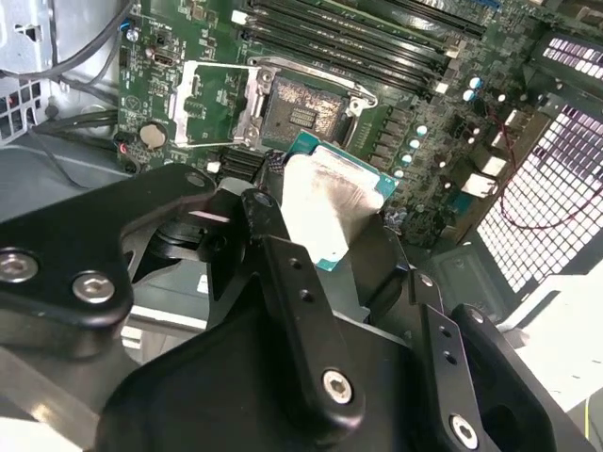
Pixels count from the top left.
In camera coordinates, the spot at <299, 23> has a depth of 25.6cm.
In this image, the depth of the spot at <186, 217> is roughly 9.9cm.
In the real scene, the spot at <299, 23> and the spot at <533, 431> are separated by 26.0cm, point to point.
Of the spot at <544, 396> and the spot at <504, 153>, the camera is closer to the spot at <544, 396>.
